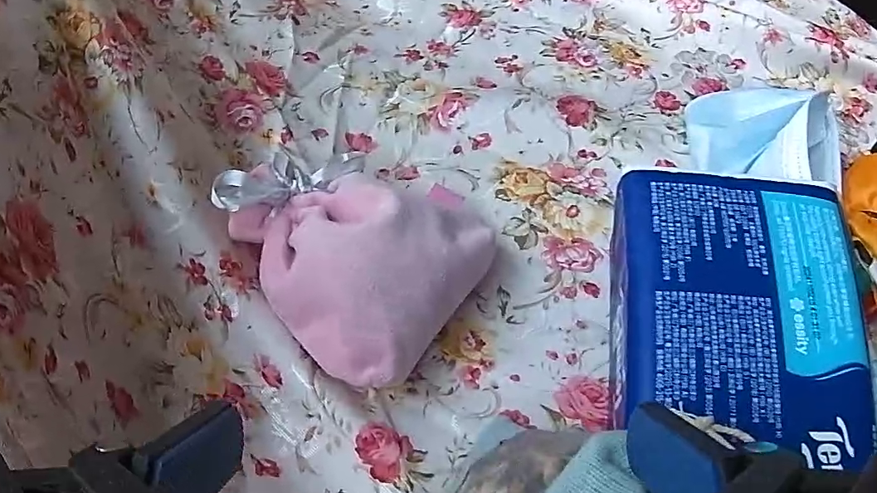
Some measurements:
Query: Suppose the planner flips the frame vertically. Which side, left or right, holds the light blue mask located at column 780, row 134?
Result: right
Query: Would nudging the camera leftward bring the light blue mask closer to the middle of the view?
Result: no
